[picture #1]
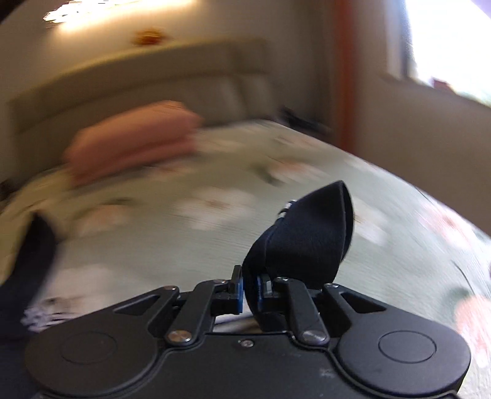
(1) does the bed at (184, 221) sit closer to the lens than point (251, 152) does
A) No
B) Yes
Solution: B
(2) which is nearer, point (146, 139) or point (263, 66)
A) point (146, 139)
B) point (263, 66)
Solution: A
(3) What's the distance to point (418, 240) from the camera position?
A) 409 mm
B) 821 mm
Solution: A
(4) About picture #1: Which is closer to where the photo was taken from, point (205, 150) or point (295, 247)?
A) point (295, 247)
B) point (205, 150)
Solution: A
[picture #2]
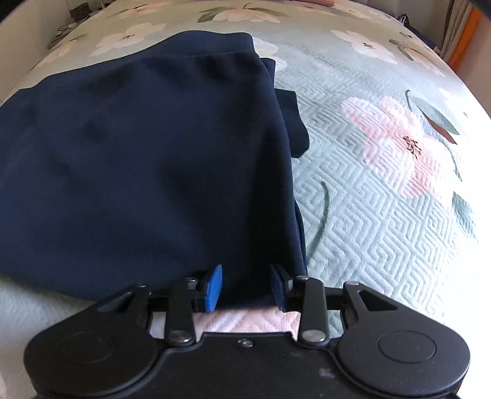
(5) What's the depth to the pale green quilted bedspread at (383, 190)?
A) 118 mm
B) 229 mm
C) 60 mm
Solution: B
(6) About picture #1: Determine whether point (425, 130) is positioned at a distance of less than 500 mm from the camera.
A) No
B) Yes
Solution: A
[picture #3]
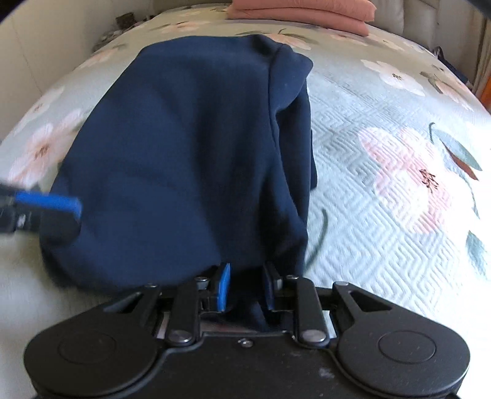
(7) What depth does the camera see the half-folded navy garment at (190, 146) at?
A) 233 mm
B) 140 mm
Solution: B
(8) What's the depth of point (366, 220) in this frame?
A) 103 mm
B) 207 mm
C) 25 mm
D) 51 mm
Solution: B
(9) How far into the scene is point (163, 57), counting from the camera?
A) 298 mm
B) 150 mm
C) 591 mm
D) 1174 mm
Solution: B
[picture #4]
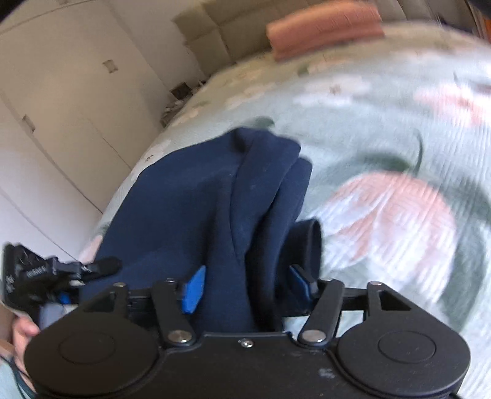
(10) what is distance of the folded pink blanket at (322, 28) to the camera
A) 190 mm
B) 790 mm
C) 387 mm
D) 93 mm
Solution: B
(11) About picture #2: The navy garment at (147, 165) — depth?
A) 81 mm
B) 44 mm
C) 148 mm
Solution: C
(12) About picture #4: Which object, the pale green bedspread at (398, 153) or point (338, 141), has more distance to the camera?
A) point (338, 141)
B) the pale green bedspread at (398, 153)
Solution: A
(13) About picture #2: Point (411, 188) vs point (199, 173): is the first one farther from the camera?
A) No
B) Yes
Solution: B
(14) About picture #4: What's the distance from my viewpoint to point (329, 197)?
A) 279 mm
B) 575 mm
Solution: A
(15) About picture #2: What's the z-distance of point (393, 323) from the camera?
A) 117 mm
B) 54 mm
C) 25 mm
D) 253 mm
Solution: B
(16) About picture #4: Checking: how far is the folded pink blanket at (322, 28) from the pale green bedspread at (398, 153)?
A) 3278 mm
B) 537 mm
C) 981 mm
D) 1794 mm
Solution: C
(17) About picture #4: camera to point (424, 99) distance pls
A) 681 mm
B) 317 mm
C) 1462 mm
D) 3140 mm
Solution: B
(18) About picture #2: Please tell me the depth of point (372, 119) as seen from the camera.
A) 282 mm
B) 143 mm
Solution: A
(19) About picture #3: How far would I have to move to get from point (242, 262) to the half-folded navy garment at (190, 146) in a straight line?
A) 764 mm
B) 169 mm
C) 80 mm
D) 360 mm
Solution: C
